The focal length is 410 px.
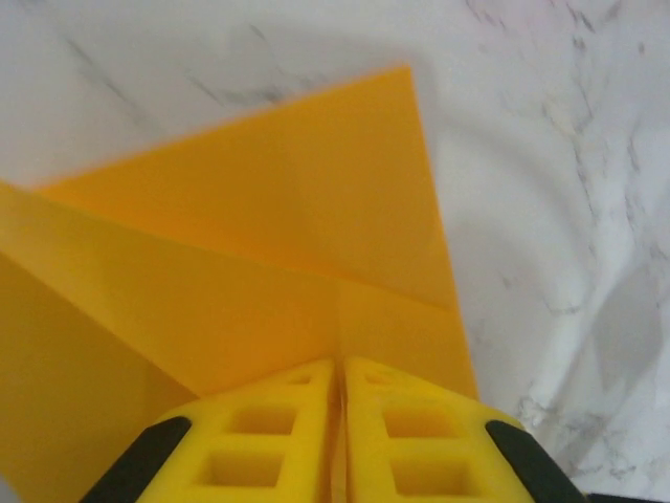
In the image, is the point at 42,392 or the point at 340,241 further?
the point at 340,241

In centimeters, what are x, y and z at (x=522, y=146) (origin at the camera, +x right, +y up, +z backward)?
(5.4, 2.9, -11.6)

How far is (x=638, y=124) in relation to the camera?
0.149 meters

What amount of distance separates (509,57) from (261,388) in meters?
0.102

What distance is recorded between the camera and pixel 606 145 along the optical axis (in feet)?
0.457

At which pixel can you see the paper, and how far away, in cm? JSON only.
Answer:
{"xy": [262, 210], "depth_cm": 7.8}

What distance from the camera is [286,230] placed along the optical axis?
8.1cm

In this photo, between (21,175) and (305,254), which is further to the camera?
(305,254)

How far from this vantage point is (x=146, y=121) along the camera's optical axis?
2.56 inches

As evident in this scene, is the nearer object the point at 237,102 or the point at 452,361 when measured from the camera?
the point at 237,102

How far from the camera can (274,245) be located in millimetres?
80

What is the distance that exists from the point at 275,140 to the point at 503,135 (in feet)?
0.219

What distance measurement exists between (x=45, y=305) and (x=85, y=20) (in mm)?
42

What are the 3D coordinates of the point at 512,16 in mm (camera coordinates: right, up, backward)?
(46, 60, -105)

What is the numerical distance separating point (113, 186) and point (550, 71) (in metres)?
0.118

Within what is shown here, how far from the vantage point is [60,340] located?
2.44 inches

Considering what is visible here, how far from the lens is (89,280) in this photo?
6.3 cm

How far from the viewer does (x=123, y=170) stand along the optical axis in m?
0.064
